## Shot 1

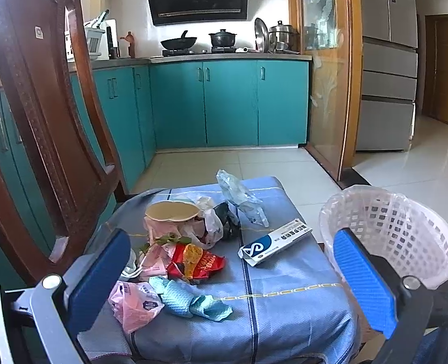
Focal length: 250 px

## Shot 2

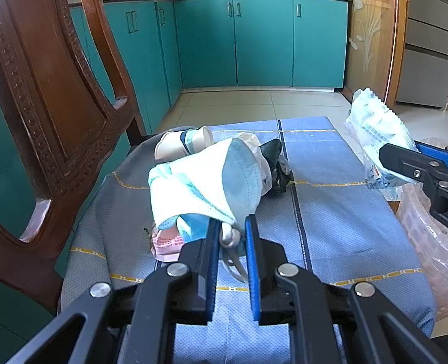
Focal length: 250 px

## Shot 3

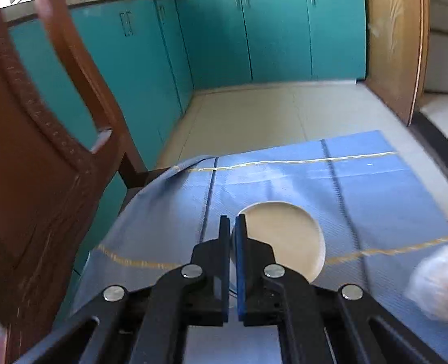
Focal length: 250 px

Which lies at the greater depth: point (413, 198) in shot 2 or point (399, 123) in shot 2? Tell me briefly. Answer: Point (413, 198) in shot 2.
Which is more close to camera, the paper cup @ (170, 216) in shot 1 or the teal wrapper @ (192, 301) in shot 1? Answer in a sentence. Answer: It looks like the teal wrapper is nearer.
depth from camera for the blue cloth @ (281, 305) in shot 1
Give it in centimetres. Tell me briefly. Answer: Somewhere near 32.4 cm.
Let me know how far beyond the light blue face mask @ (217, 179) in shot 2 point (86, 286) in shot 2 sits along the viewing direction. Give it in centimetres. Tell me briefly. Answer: Estimated 9.2 cm.
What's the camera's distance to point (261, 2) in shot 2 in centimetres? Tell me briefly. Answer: Close to 138.4 cm.
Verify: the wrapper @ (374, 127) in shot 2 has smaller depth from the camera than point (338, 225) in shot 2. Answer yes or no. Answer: Yes.
